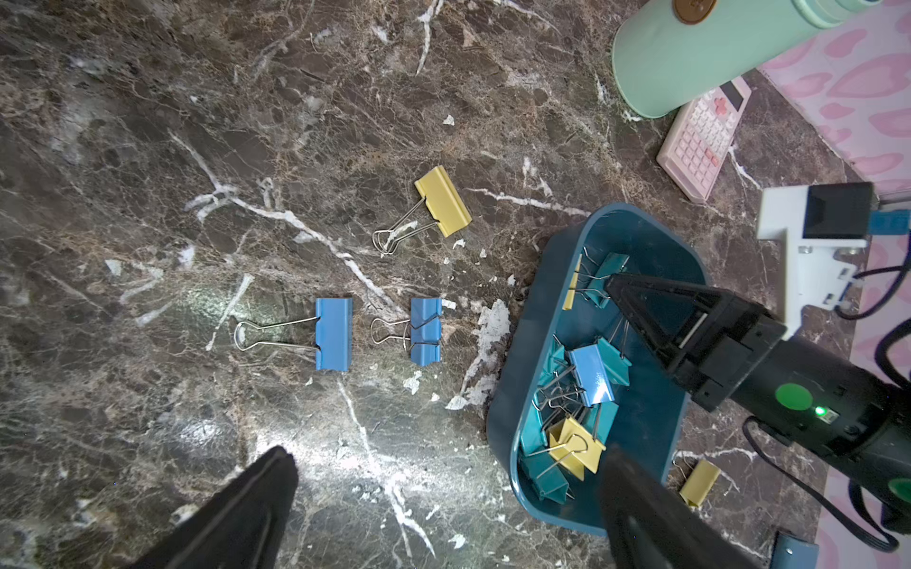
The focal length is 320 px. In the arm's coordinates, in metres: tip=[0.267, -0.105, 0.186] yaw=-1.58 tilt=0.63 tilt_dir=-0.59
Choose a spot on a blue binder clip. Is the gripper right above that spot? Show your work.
Blue binder clip: at (422, 333)
Going straight down, the gripper lands at: (365, 360)
Error right in the picture ~ 0.040 m
Error up in the picture ~ 0.020 m
Picture right, in the arm's axes = (cos(yaw), sin(yaw)) = (cos(-1.58), sin(-1.58)) = (-0.009, -1.000)
Picture up, in the arm's axes = (-sin(yaw), cos(yaw)) = (1.000, -0.009)
Move = error right * picture right + error up * picture up = 0.040 * (-0.009, -1.000) + 0.020 * (1.000, -0.009) = (0.020, -0.040) m
New position = tip + move = (0.267, -0.105) + (0.020, -0.040) = (0.287, -0.145) m
Length of the move = sqrt(0.020**2 + (-0.040)**2) = 0.045 m
Lined up (within 0.02 m)? 0.045 >= 0.02, so no
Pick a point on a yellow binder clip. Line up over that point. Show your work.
Yellow binder clip: at (434, 186)
Going straight down, the gripper lands at: (365, 360)
Error right in the picture ~ 0.051 m
Error up in the picture ~ 0.131 m
Picture right, in the arm's axes = (cos(yaw), sin(yaw)) = (cos(-1.58), sin(-1.58)) = (-0.009, -1.000)
Picture up, in the arm's axes = (-sin(yaw), cos(yaw)) = (1.000, -0.009)
Move = error right * picture right + error up * picture up = 0.051 * (-0.009, -1.000) + 0.131 * (1.000, -0.009) = (0.131, -0.052) m
New position = tip + move = (0.267, -0.105) + (0.131, -0.052) = (0.398, -0.157) m
Length of the move = sqrt(0.131**2 + (-0.052)**2) = 0.141 m
Already lined up (within 0.02 m)? 0.141 >= 0.02, so no
